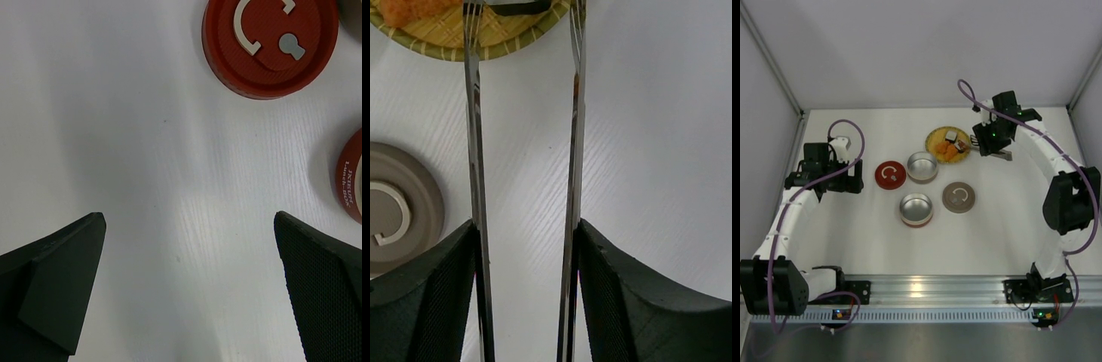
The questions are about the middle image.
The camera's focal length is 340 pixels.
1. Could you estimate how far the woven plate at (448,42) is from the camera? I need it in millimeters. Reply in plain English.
Roughly 232 mm.
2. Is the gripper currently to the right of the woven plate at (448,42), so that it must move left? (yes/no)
yes
